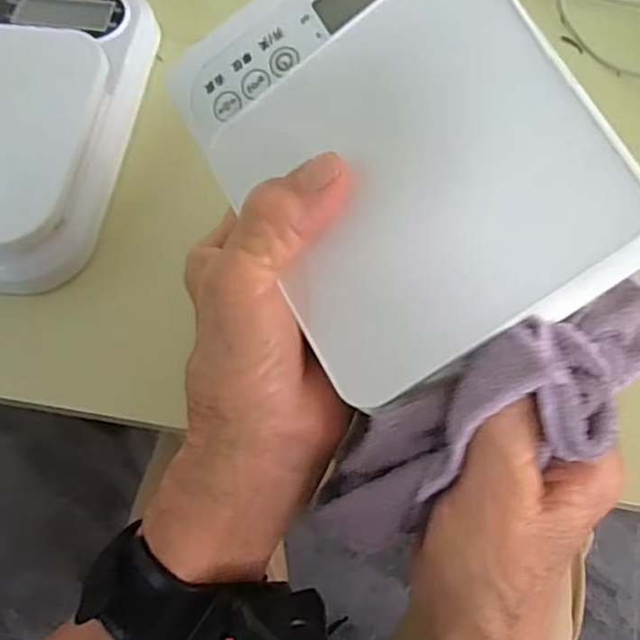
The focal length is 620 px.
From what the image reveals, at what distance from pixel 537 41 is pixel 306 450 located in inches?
6.55

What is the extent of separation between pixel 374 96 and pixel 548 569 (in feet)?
0.581

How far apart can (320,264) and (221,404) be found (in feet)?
0.196

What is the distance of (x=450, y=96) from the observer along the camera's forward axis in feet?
0.711

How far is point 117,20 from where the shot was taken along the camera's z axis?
1.287ft

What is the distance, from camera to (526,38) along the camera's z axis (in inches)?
8.15

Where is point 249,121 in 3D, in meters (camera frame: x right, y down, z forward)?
(-0.022, -0.073, 0.246)

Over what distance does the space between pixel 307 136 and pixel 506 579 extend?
0.172 meters

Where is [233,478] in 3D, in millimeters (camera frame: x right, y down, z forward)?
(-28, 58, 231)

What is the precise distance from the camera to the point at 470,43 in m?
0.215

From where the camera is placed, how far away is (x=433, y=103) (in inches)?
8.64

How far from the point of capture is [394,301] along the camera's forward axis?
0.725ft

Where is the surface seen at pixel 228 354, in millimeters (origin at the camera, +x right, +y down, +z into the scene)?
(-28, 13, 220)

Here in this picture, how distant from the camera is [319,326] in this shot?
22.8 centimetres

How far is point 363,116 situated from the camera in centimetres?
23.0

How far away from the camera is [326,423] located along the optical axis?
237mm
